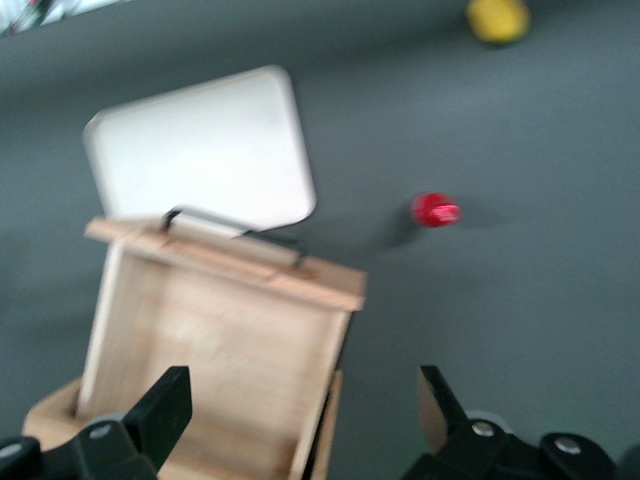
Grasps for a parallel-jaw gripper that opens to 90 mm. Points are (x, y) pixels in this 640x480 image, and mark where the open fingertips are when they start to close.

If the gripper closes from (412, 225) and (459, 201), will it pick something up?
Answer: Yes

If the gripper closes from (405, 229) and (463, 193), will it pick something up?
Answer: Yes

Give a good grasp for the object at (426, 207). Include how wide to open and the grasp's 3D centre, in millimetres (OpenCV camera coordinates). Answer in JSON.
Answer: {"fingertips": [[426, 233], [440, 189]], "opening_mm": 61, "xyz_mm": [147, -39, 520]}

